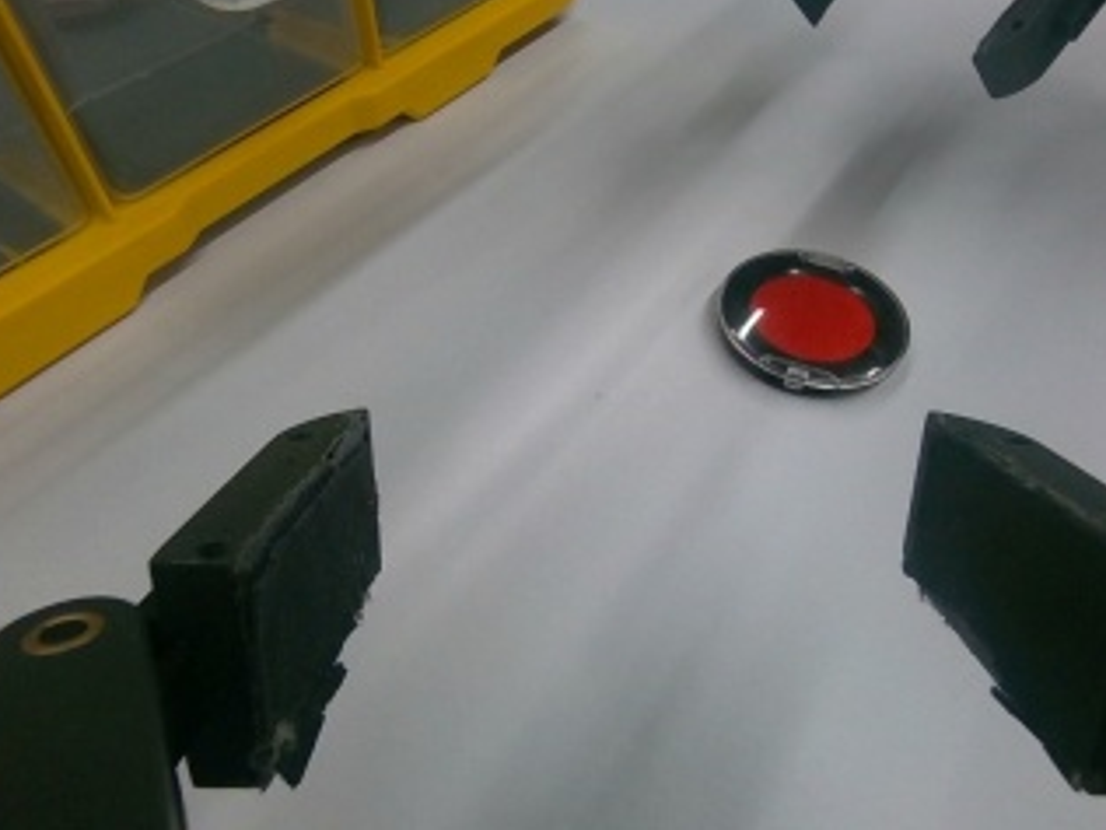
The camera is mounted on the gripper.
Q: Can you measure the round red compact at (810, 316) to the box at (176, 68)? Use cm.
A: 21.9 cm
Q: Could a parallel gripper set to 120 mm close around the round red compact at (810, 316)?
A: yes
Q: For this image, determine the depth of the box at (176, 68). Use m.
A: 0.240 m
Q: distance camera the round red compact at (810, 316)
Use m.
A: 0.251 m
